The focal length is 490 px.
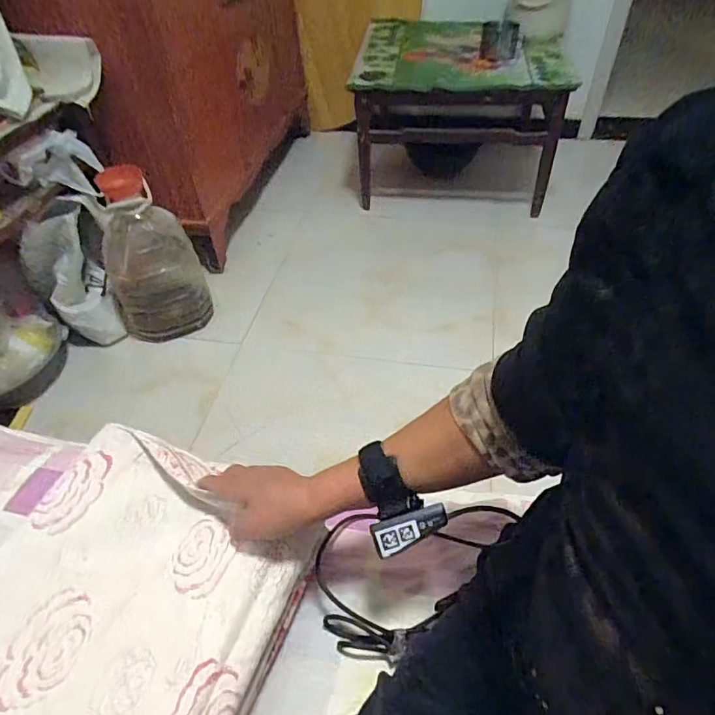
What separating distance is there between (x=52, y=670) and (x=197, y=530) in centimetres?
16.4

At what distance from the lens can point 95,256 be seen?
1562 mm

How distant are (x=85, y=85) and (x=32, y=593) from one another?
1259 mm

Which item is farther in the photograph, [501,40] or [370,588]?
[501,40]

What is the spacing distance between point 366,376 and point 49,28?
124.6 cm

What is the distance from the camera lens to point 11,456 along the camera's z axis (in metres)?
0.659

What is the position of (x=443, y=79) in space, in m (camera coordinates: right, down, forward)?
(0.338, -1.093, 1.923)

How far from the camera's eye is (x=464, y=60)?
7.225ft

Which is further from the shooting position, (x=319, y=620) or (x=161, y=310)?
(x=161, y=310)

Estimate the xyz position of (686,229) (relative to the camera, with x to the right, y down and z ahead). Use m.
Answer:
(0.118, -0.046, 0.175)

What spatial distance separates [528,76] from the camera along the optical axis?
6.689 ft

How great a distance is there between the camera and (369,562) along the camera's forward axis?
554 millimetres

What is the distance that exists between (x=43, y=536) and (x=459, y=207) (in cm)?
196.0

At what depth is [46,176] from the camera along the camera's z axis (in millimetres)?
1265

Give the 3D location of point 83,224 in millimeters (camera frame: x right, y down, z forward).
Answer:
(-820, -399, 1459)

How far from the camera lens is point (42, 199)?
1.280 m

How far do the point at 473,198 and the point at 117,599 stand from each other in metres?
1.998

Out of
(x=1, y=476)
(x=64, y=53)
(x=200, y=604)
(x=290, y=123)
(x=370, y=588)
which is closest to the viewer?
(x=200, y=604)

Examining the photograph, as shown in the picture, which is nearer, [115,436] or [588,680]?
[588,680]

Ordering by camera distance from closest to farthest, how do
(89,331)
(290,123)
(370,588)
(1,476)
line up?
1. (370,588)
2. (1,476)
3. (89,331)
4. (290,123)

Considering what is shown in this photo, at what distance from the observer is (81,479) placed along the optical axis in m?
0.550

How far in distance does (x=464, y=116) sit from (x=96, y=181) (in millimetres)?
1474

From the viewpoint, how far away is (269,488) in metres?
0.468
